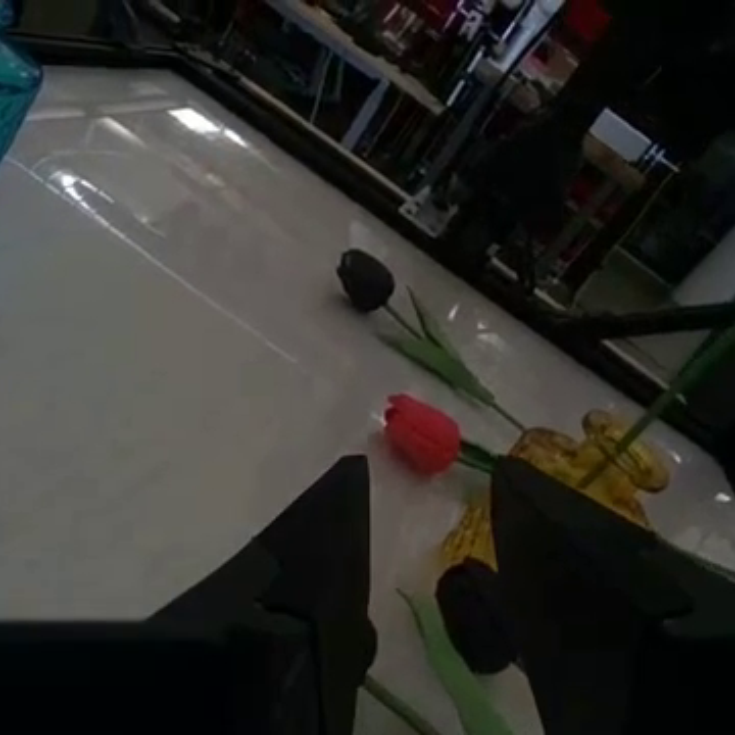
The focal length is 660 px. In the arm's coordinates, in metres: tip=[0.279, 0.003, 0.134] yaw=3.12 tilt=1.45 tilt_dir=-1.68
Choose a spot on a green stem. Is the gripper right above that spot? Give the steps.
Green stem: pixel (388, 695)
Going straight down, the gripper lands: below the image
Offset right in the image ~ 0.083 m
Offset up in the image ~ 0.073 m
Image right, in the arm's axes = (cos(yaw), sin(yaw)) = (cos(3.12), sin(3.12)) = (-1.000, 0.022)
Image up, in the arm's axes = (-sin(yaw), cos(yaw)) = (-0.022, -1.000)
Move = offset right * image right + offset up * image up = 0.083 * (-1.000, 0.022) + 0.073 * (-0.022, -1.000) = (-0.085, -0.071) m
Target = tip + move = (0.279, 0.003) + (-0.085, -0.071) = (0.194, -0.068) m
Distance to move = sqrt((-0.085)**2 + (-0.071)**2) = 0.111 m
Lined up (within 0.02 m)? 0.111 >= 0.02, so no
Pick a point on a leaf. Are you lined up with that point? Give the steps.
Leaf: pixel (460, 687)
Going straight down, the gripper lands: below the image
Offset right in the image ~ 0.115 m
Offset up in the image ~ 0.087 m
Image right, in the arm's axes = (cos(yaw), sin(yaw)) = (cos(3.12), sin(3.12)) = (-1.000, 0.022)
Image up, in the arm's axes = (-sin(yaw), cos(yaw)) = (-0.022, -1.000)
Move = offset right * image right + offset up * image up = 0.115 * (-1.000, 0.022) + 0.087 * (-0.022, -1.000) = (-0.117, -0.084) m
Target = tip + move = (0.279, 0.003) + (-0.117, -0.084) = (0.162, -0.081) m
Distance to move = sqrt((-0.117)**2 + (-0.084)**2) = 0.144 m
Lined up (within 0.02 m)? 0.144 >= 0.02, so no
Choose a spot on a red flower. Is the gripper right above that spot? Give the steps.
Red flower: pixel (423, 437)
Going straight down, the gripper lands: below the image
Offset right in the image ~ 0.091 m
Offset up in the image ~ 0.218 m
Image right, in the arm's axes = (cos(yaw), sin(yaw)) = (cos(3.12), sin(3.12)) = (-1.000, 0.022)
Image up, in the arm's axes = (-sin(yaw), cos(yaw)) = (-0.022, -1.000)
Move = offset right * image right + offset up * image up = 0.091 * (-1.000, 0.022) + 0.218 * (-0.022, -1.000) = (-0.096, -0.216) m
Target = tip + move = (0.279, 0.003) + (-0.096, -0.216) = (0.183, -0.213) m
Distance to move = sqrt((-0.096)**2 + (-0.216)**2) = 0.236 m
Lined up (within 0.02 m)? 0.236 >= 0.02, so no
